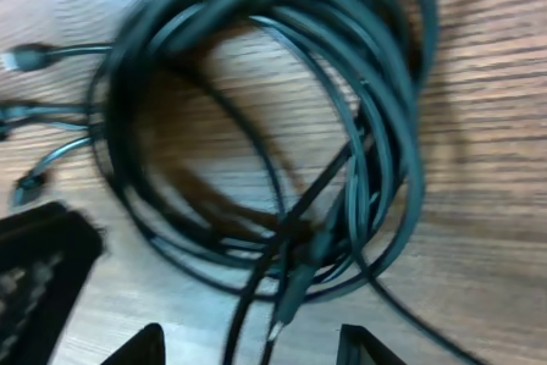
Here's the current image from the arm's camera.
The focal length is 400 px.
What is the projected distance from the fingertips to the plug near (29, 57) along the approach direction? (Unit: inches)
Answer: 3.9 in
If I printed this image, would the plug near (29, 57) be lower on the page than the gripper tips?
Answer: no
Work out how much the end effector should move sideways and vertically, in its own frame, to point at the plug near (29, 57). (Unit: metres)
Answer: left: 0.094 m, up: 0.057 m
